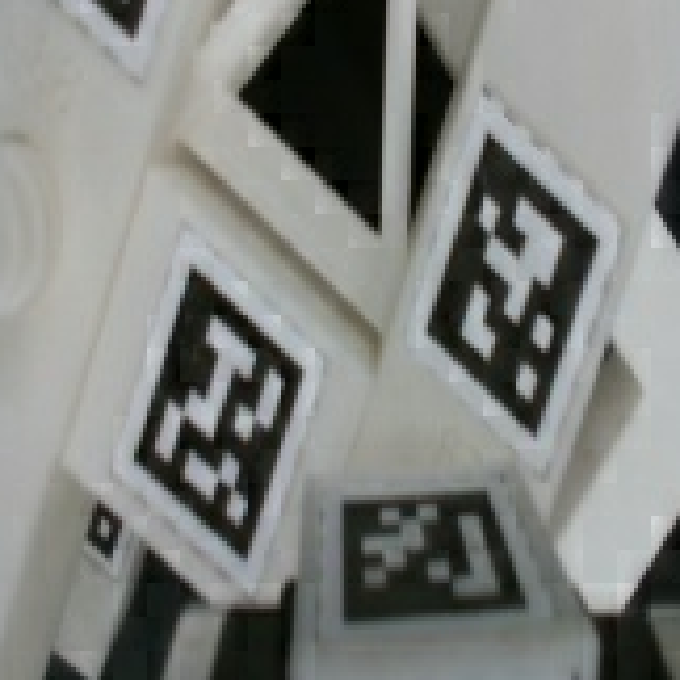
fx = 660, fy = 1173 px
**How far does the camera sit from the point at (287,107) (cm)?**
approx. 18.9 cm

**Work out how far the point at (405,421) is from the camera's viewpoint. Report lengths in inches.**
approx. 4.3 in

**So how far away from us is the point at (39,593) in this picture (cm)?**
approx. 12.5 cm

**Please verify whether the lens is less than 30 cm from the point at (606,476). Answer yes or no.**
yes

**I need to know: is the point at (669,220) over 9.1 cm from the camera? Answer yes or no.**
yes

